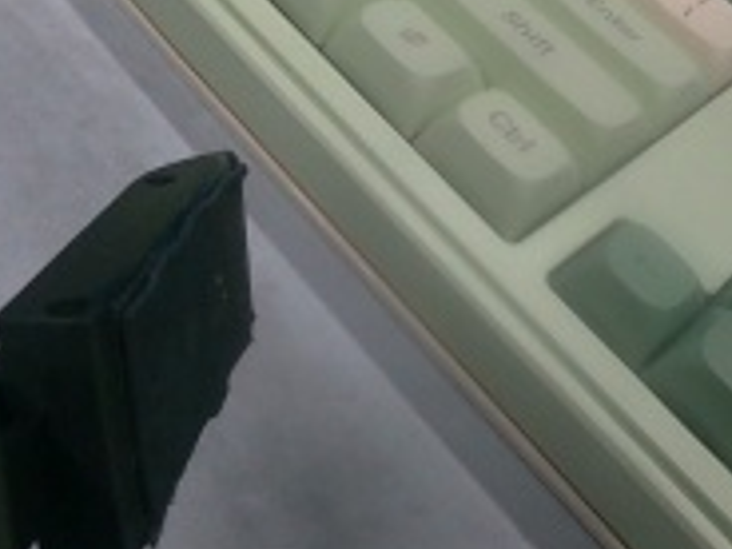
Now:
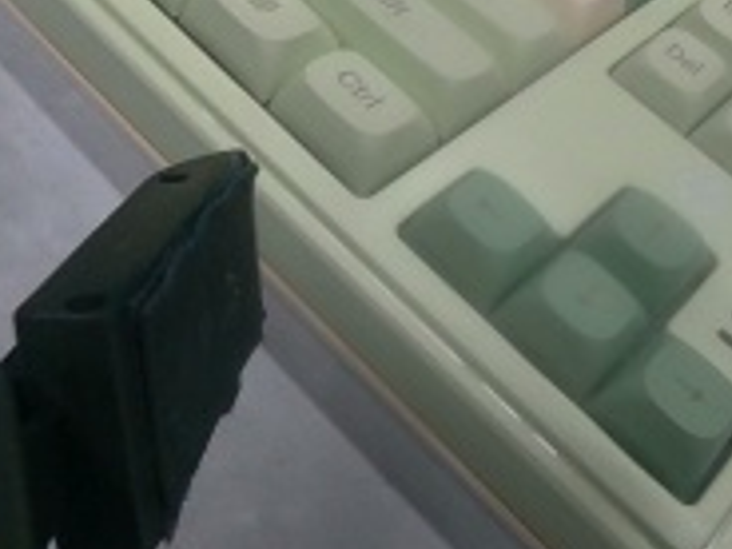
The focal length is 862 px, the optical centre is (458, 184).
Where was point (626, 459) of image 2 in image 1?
out of view
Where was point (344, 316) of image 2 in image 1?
[487, 363]
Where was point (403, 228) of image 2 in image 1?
[553, 277]
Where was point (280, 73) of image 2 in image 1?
[430, 110]
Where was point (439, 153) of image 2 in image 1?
[585, 199]
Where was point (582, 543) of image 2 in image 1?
out of view
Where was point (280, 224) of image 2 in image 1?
[426, 265]
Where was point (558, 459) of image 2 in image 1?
[715, 530]
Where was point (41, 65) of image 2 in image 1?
[175, 84]
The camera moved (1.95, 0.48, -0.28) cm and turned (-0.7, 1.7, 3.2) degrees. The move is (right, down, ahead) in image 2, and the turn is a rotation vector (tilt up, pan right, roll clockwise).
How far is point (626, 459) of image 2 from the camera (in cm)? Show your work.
Same point in image 1: out of view, so can't triangulate
Estimated depth ≈ 11.8 cm
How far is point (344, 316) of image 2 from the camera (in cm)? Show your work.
Same point in image 1: (487, 363)
Lens distortion: small
Without the rotation = (487, 363) rotated by (0.7, -1.7, -3.2) degrees = (471, 351)
Disparity in x = 471 − 344 = 127 px
Pixels from centre = 471 − 458 = 13 px
Depth = (focal length × move right − pixels from centre × move ahead) ÷ disparity = (862 × 1.95 − 13 × (-0.28)) ÷ 127 = (1680.9 − (-3.64)) ÷ 127 = 1684.54 ÷ 127 = 13.3 cm
